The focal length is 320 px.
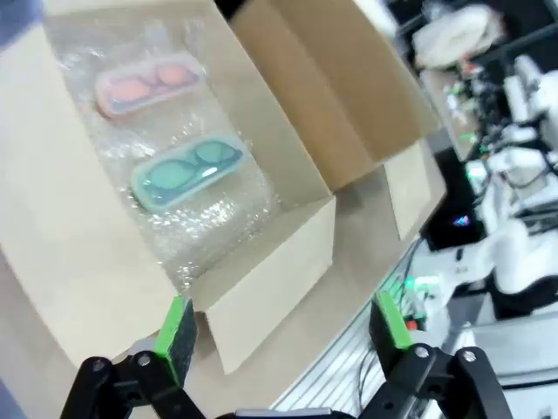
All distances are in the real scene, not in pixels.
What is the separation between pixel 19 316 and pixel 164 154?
0.27 meters

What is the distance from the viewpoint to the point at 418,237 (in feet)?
3.49

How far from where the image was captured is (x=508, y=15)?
2.57m

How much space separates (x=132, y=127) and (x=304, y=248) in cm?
27.4

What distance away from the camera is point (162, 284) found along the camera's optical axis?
25.9 cm

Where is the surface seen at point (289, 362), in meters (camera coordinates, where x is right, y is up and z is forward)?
(0.015, -0.217, 0.430)

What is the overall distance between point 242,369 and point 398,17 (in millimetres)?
4382

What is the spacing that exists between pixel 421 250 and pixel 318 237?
30.68 inches

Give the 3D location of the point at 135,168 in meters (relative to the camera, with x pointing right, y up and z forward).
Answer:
(-0.176, 0.056, 0.361)

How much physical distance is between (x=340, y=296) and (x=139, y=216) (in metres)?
0.35

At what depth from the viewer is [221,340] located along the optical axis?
0.958ft

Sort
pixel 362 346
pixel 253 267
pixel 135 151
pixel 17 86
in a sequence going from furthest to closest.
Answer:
1. pixel 362 346
2. pixel 135 151
3. pixel 253 267
4. pixel 17 86

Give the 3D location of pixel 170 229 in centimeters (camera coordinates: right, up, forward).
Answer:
(-13.3, -1.8, 37.5)

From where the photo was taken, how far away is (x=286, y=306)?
1.267 feet

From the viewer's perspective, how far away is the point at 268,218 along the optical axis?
47.3 cm

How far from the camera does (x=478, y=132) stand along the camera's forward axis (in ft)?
7.16

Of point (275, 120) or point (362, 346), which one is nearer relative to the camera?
point (275, 120)

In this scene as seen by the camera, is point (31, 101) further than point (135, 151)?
No

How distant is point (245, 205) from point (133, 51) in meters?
0.29

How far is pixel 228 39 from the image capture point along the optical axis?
408 millimetres

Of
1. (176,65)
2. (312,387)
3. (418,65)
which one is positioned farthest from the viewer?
(418,65)

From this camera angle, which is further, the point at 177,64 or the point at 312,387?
the point at 312,387

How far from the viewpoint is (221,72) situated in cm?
43.2
